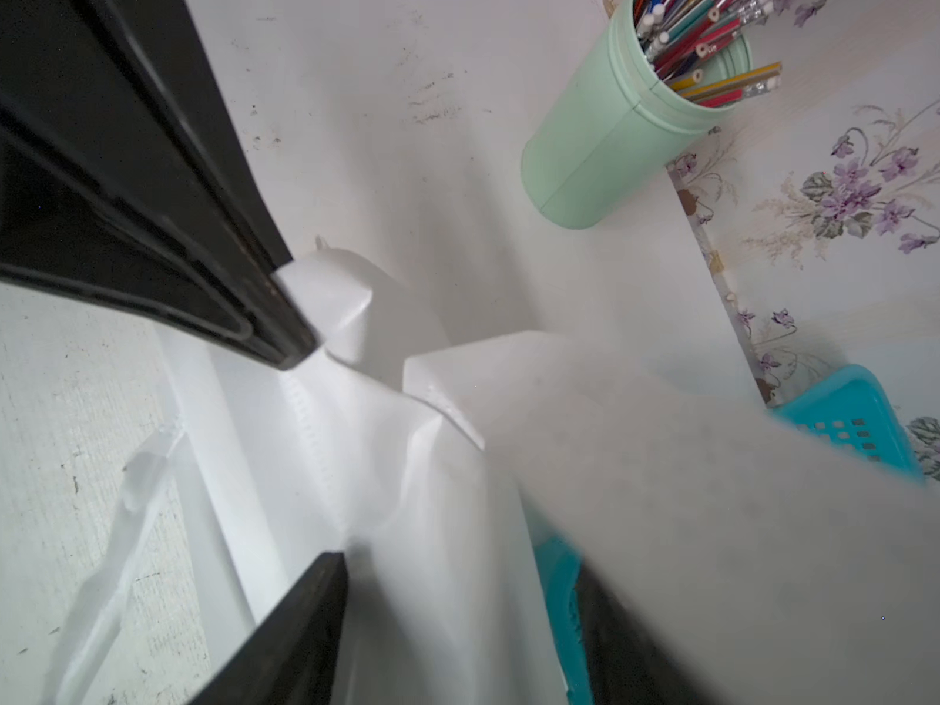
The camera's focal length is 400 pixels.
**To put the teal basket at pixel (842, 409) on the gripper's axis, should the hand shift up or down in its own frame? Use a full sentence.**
In the tool frame, pointing straight at the teal basket at pixel (842, 409) requires the gripper to move down.

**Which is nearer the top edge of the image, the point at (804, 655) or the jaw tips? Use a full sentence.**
The jaw tips are nearer the top of the image than the point at (804, 655).

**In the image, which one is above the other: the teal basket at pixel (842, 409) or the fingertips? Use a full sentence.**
The teal basket at pixel (842, 409) appears above the fingertips in the image.

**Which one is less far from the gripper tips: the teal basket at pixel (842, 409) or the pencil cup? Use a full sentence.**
Of the teal basket at pixel (842, 409) and the pencil cup, the one closer to the gripper's fingertips is the pencil cup.

